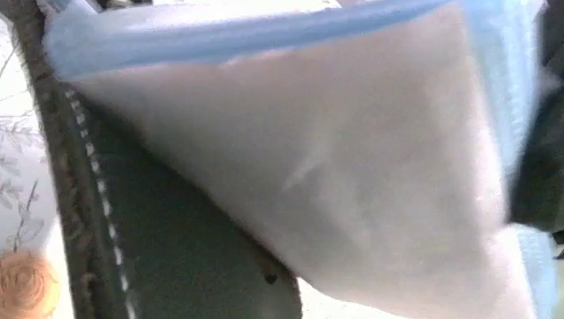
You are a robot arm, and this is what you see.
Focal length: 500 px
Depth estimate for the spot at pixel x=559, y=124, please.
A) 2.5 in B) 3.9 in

A)

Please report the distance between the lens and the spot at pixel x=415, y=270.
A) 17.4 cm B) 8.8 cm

B)

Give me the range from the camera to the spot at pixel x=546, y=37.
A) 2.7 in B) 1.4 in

A)

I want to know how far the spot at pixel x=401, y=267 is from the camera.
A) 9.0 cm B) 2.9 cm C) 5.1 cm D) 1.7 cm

A)

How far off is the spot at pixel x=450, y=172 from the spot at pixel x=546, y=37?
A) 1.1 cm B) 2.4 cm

B)

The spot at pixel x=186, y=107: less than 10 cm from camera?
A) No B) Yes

B)

